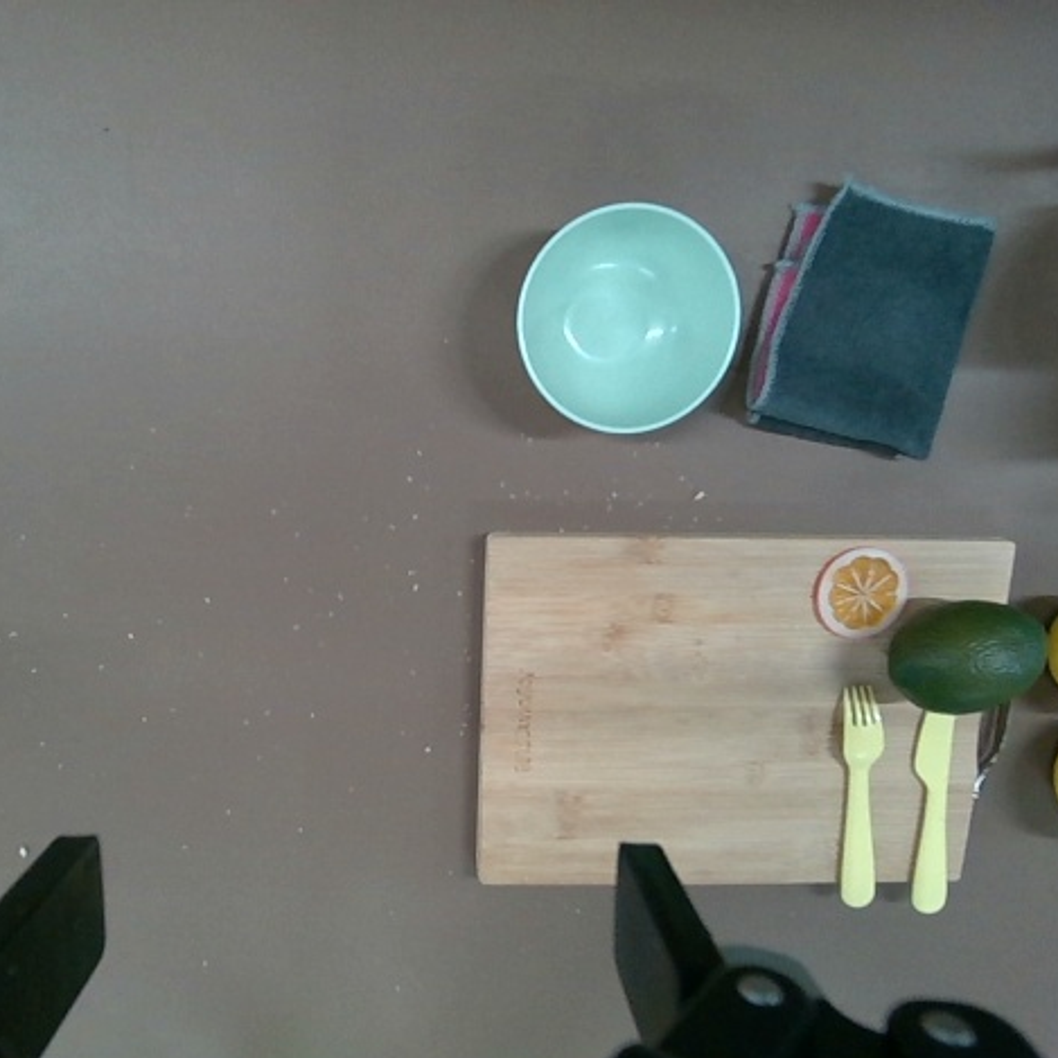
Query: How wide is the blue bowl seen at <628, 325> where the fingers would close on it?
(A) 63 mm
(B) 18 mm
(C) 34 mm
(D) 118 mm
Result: D
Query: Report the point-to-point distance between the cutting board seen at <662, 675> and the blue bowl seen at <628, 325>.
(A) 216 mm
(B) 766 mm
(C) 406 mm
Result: A
